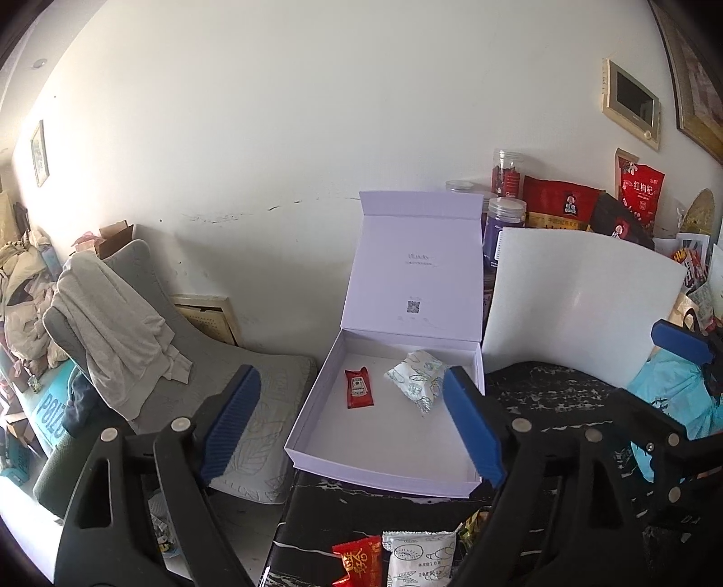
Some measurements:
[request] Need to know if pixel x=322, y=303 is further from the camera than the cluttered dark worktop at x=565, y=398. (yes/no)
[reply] yes
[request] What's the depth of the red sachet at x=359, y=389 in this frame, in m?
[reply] about 0.395 meters
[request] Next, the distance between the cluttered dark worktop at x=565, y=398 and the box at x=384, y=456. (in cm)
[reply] about 30.3 centimeters
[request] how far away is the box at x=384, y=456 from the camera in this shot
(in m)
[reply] about 0.310 meters
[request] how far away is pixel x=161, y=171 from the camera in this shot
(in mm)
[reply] about 637 millimeters
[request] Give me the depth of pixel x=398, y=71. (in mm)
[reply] about 428 millimeters
